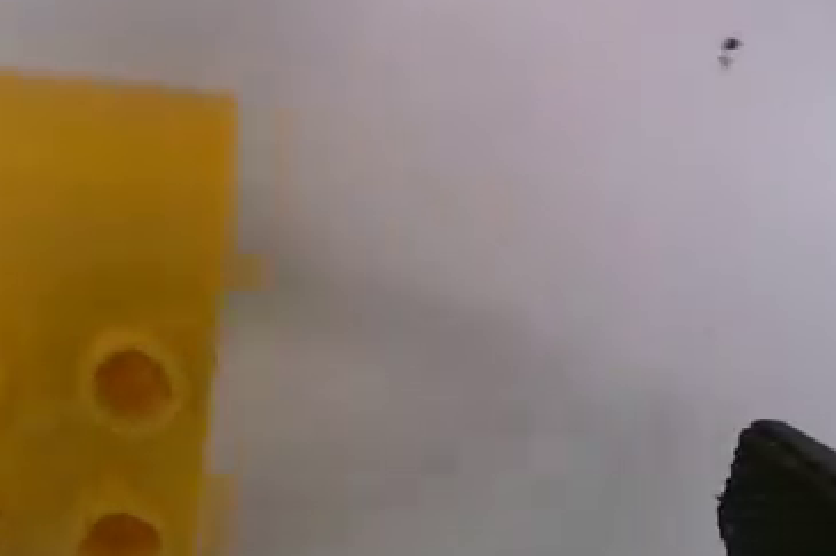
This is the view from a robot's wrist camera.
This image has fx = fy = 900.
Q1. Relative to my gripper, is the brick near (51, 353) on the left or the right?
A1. left

